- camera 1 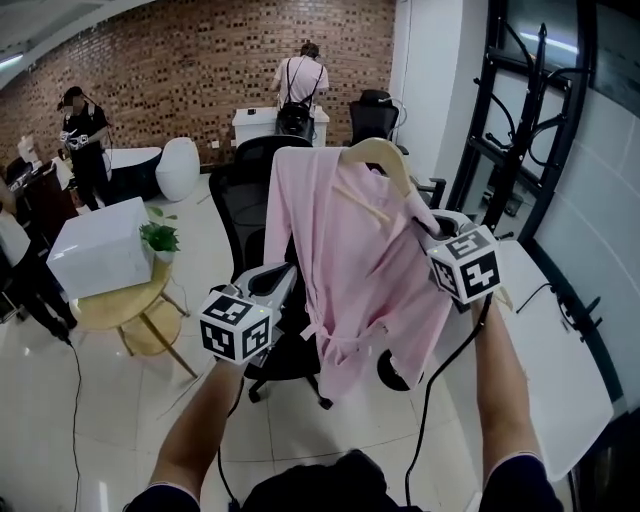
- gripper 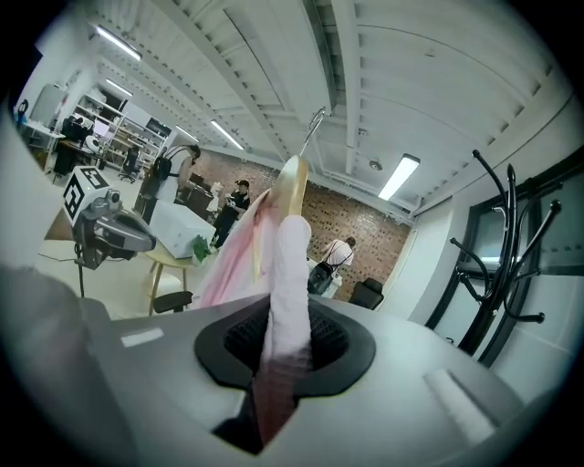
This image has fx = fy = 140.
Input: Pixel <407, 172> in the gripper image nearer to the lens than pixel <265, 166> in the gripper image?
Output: Yes
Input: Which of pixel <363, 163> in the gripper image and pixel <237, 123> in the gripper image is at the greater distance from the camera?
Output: Pixel <237, 123> in the gripper image
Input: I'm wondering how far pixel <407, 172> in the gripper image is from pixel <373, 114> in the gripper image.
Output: ~79 centimetres
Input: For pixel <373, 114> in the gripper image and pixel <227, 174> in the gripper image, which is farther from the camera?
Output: Pixel <227, 174> in the gripper image
